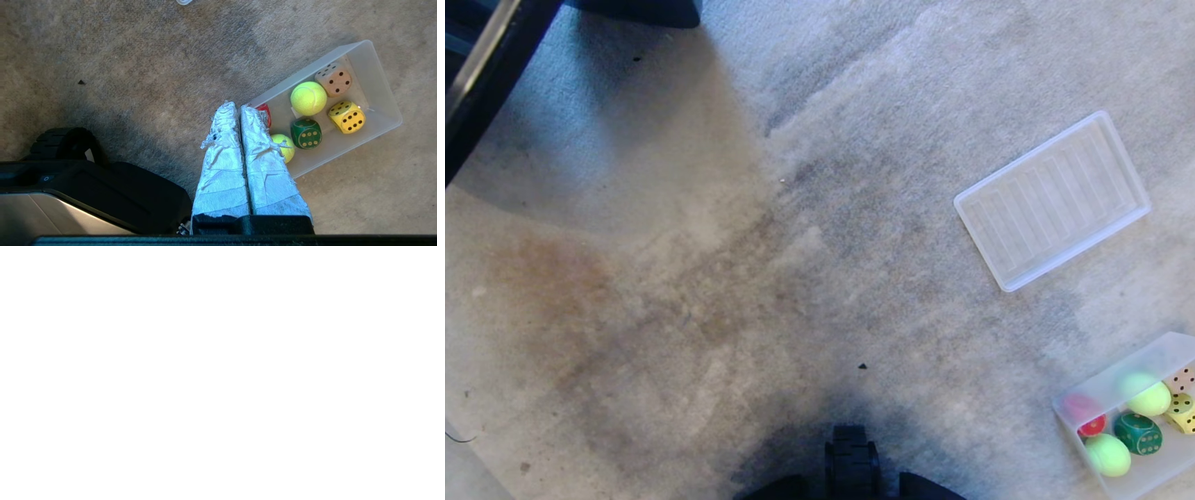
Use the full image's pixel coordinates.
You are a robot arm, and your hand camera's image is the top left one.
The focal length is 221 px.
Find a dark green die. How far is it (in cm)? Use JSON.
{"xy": [305, 133], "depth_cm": 42.9}
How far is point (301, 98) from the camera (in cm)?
40.1
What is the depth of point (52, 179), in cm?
29.0
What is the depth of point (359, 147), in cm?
49.2
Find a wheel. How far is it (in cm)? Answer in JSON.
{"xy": [64, 143], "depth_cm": 40.8}
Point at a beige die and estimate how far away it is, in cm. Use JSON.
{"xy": [333, 79], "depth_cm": 39.2}
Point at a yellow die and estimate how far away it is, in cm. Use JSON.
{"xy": [347, 116], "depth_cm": 41.7}
